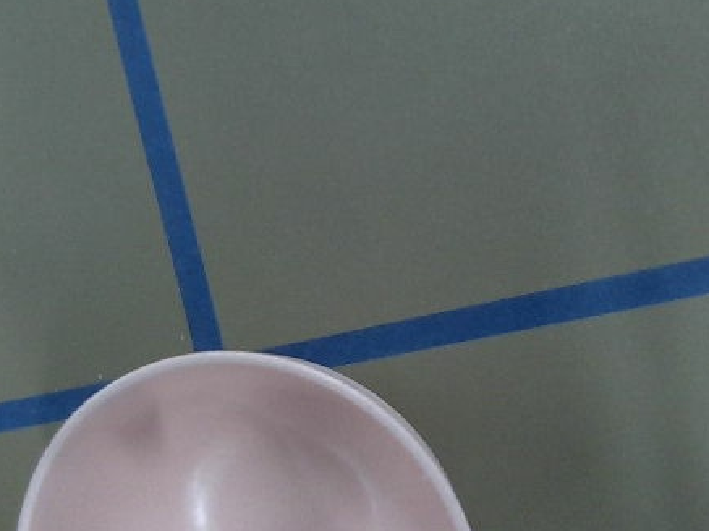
1. Camera distance of the surface at (662, 185)? Answer in centimeters.
20.6
2. How far off is the surface at (254, 428) from the surface at (8, 227)? Answer in centimeters.
10.7
3. How far is the surface at (585, 316) from me, looking through this camera? Answer in centimeters.
21.2
4. Say the depth of the surface at (254, 428). Answer in centimeters.
21.9
5. Find the distance between the surface at (327, 55) and the camera. Answer in centimeters.
22.1
